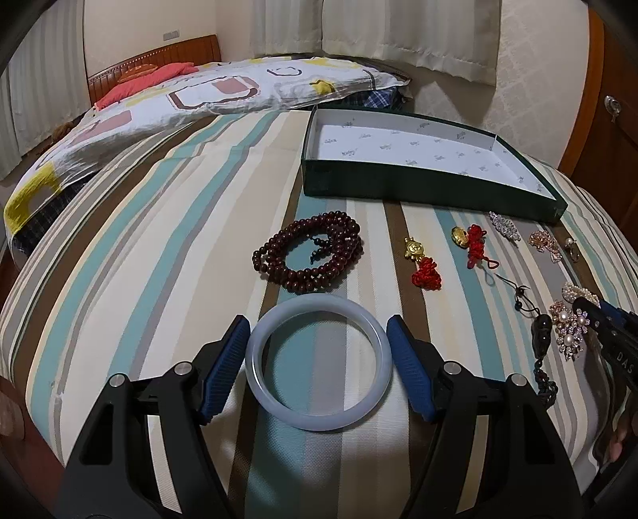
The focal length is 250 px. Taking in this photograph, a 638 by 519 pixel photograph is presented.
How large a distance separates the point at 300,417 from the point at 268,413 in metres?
0.017

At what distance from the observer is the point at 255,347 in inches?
4.47

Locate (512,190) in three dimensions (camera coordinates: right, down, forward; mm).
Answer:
(195, -67, 183)

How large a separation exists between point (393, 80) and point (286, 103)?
51.9cm

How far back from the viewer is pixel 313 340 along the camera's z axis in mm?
127

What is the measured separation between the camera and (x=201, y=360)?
0.076 metres

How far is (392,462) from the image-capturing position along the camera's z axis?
0.081 m

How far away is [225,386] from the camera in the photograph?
3.01 inches

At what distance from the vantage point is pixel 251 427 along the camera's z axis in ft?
0.308

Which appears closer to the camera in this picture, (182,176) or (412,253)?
(412,253)

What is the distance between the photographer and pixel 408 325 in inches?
5.21

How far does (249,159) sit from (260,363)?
0.231 meters

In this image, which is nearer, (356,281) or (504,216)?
(356,281)

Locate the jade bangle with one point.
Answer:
(255, 359)

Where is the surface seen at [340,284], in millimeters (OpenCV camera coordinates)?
(13, 16, 152)

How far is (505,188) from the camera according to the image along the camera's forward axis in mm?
184

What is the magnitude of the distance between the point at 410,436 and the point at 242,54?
2533mm

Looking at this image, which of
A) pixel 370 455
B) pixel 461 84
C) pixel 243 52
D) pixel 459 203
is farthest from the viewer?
pixel 243 52
